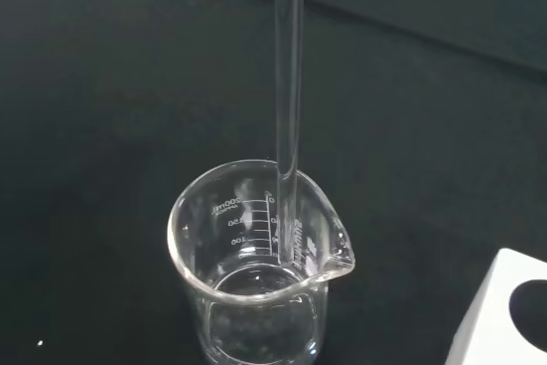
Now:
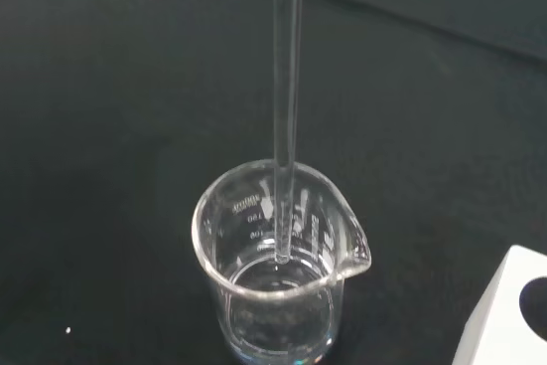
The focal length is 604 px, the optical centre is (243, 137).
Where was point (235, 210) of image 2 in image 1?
[215, 213]
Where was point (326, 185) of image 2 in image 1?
[309, 186]
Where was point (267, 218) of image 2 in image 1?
[249, 223]
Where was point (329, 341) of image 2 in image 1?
[312, 352]
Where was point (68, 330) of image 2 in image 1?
[40, 342]
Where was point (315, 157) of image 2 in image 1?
[300, 164]
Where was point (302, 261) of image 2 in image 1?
[284, 269]
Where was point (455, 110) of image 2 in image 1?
[443, 118]
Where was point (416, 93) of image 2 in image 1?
[403, 101]
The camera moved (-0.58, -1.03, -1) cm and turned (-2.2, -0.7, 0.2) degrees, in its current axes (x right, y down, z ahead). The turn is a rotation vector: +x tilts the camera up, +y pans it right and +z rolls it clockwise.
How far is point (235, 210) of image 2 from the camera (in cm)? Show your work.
In image 1: (215, 213)
Lens distortion: small
Corrected for the turn = (215, 213) rotated by (2.2, 0.7, -0.2) degrees = (223, 190)
Parallax in y = 190 - 210 = -20 px
Pixels from centre = 190 - 137 = 53 px
Depth = (focal length * move down - pixels from centre * move ahead) / parallax = (604 * (-1.03) - 53 * (-1)) / (-20) = (-622.12 - (-53)) / (-20) = -569.12 / (-20) = 28.5 cm
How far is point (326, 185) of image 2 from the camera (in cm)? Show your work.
In image 1: (309, 186)
Lens distortion: small
Corrected for the turn = (309, 186) rotated by (2.2, 0.7, -0.2) degrees = (316, 163)
Parallax in y = 163 - 185 = -22 px
Pixels from centre = 163 - 137 = 26 px
Depth = (focal length * move down - pixels from centre * move ahead) / parallax = (604 * (-1.03) - 26 * (-1)) / (-22) = (-622.12 - (-26)) / (-22) = -596.12 / (-22) = 27.1 cm
